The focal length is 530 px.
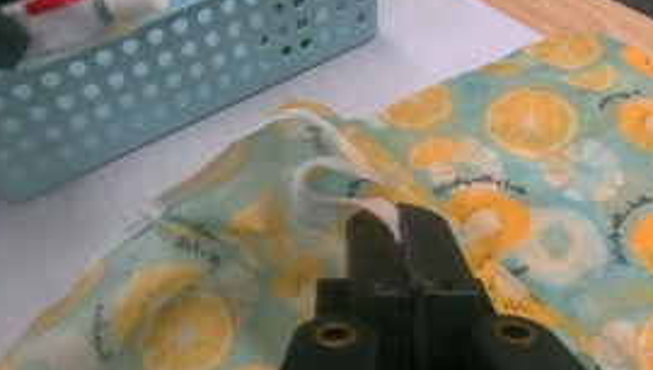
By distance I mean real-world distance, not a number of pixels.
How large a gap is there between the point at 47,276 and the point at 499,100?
0.906ft

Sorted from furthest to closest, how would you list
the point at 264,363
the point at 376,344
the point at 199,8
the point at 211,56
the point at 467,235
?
the point at 211,56 > the point at 199,8 > the point at 467,235 > the point at 264,363 > the point at 376,344

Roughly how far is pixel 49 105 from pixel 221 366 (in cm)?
17.0

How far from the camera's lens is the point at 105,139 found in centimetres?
32.4

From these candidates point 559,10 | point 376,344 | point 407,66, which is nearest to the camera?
point 376,344

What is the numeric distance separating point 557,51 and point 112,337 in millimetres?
308

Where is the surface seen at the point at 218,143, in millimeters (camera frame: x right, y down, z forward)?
(-68, -26, 338)

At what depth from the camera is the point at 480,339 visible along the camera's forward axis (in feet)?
0.235

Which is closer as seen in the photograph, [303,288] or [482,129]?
[303,288]

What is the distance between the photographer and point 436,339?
80 mm

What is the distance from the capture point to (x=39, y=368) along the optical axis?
0.745 feet

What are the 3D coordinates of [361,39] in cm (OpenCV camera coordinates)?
(2.5, -10.2, 37.9)

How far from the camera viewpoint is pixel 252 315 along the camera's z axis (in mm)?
252

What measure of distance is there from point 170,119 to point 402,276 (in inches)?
11.04

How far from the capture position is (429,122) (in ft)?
1.032

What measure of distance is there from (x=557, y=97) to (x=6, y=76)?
298 mm

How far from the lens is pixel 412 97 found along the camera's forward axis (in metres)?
0.328

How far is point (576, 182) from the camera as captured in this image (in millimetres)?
276

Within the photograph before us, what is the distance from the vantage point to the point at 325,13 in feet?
1.142

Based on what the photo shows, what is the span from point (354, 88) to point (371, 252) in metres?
0.271

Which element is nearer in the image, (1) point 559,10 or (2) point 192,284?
(2) point 192,284

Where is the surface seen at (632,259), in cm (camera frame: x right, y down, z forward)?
(14.6, 3.6, 24.3)
